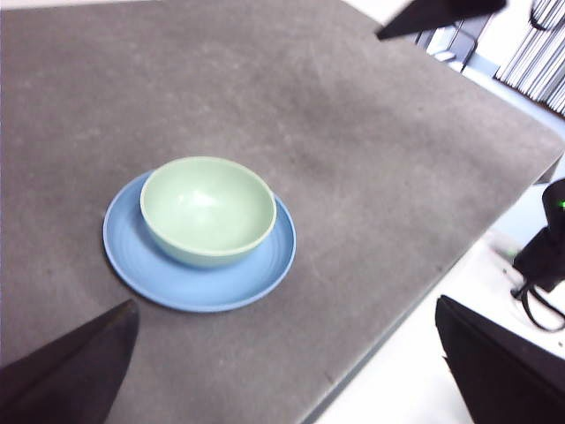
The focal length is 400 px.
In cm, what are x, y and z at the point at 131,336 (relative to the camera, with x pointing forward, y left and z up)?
(11.7, 4.6, -3.6)

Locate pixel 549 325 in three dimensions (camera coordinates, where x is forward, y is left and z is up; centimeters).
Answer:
(48.5, -31.4, -13.6)

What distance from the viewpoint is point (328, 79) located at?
2.605ft

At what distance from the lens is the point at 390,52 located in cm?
97.2

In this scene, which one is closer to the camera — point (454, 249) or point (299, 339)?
point (299, 339)

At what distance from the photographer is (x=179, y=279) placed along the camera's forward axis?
403mm

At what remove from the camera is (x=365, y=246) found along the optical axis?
503 millimetres

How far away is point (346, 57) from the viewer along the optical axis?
88.8 centimetres

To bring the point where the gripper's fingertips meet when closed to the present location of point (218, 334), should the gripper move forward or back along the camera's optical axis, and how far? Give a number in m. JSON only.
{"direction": "forward", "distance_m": 0.254}

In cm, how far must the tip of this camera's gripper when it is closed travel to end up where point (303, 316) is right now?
29.9

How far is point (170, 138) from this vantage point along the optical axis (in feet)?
1.828

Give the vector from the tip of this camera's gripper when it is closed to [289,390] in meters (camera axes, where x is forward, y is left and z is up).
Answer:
(0.232, 0.001, -0.128)

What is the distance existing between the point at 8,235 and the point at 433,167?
591 millimetres

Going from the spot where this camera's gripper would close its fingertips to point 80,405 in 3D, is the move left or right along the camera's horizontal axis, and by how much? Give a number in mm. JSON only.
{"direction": "left", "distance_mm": 50}

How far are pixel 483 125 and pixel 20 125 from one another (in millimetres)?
799

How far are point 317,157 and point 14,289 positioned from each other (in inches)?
16.14

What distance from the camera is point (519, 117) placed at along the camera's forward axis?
0.897 metres

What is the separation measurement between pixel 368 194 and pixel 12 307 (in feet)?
1.427

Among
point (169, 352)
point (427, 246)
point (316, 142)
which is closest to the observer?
point (169, 352)

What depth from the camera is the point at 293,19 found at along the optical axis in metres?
0.958

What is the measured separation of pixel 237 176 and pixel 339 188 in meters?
0.167

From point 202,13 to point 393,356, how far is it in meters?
0.780

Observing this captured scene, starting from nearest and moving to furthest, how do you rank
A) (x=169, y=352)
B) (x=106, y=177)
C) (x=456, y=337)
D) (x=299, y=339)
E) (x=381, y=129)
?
(x=456, y=337), (x=169, y=352), (x=299, y=339), (x=106, y=177), (x=381, y=129)

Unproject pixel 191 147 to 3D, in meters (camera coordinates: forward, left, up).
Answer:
(0.554, 0.135, 0.090)

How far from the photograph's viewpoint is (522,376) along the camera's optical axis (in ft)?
0.271

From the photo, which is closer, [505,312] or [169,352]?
[169,352]

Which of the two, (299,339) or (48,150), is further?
(48,150)
